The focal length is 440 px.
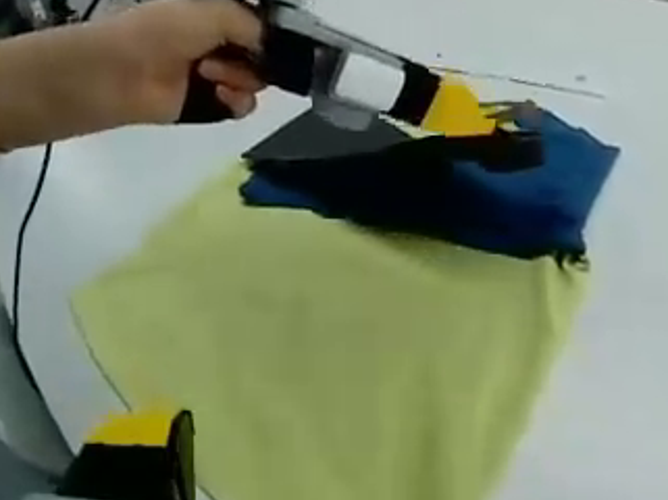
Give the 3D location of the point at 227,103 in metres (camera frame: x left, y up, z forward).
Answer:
(0.055, 0.070, 0.204)

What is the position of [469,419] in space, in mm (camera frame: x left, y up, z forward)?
(-65, -88, 205)

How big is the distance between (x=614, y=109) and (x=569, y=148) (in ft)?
0.374

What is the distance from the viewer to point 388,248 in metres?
0.308

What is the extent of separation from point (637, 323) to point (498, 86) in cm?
34.1

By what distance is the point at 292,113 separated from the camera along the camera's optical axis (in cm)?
51.4

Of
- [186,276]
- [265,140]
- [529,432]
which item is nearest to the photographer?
[529,432]

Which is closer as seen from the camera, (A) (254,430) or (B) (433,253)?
(A) (254,430)

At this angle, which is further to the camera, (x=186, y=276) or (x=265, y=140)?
(x=265, y=140)

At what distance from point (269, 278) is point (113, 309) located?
14.6cm

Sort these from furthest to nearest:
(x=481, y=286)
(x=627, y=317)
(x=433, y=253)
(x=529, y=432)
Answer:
1. (x=433, y=253)
2. (x=481, y=286)
3. (x=627, y=317)
4. (x=529, y=432)

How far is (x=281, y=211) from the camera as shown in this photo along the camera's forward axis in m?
0.372

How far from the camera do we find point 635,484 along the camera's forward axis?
151 mm

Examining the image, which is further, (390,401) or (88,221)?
(88,221)

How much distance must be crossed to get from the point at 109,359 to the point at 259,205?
18.5cm

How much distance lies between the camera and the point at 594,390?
0.193 meters

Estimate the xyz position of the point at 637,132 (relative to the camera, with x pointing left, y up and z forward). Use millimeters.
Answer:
(-287, 112, 337)

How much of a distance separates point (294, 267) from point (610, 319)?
0.215m

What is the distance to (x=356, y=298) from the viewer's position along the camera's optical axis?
11.17 inches

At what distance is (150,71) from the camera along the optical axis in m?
0.168

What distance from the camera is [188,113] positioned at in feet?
0.653

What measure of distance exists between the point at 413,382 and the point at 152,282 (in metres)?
0.233

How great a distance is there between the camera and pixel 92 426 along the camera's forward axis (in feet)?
0.848
